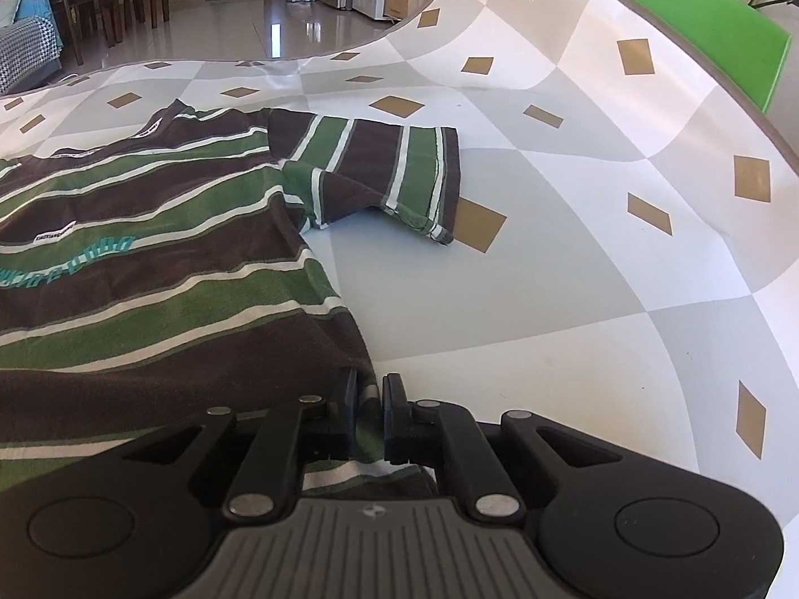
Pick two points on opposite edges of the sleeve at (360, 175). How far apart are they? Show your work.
Real size ≈ 12.3 cm
Endpoints: (282, 167), (459, 186)
Size in the image = √((459 − 282)² + (186 − 167)²) = 178 px
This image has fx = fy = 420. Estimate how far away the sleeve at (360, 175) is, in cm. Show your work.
Depth = focal length × real size ÷ size in the image = 420 × 12.3 ÷ 178 = 29.0 cm
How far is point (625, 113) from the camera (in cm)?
39.4
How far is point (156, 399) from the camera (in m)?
0.155
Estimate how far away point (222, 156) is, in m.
0.298
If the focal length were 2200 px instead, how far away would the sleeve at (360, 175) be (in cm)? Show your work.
Depth = focal length × real size ÷ size in the image = 2200 × 12.3 ÷ 178 = 152.0 cm
